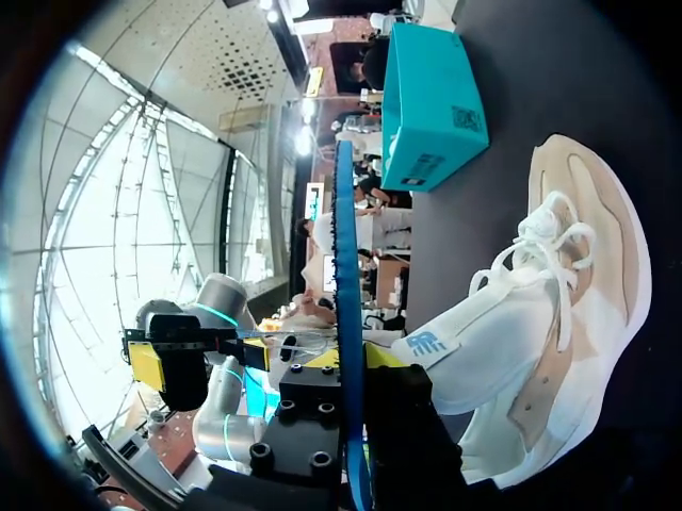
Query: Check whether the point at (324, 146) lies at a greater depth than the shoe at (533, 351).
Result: yes
